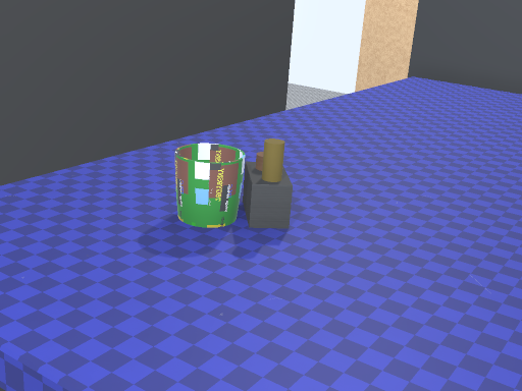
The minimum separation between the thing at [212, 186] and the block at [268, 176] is 0.6 centimetres.
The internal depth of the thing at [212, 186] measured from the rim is 5.0 centimetres.
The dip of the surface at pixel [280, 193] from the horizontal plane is 90 degrees.
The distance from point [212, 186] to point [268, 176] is 5.0 centimetres.
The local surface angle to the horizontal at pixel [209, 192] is 86 degrees.
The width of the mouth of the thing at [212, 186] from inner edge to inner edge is 5.5 centimetres.
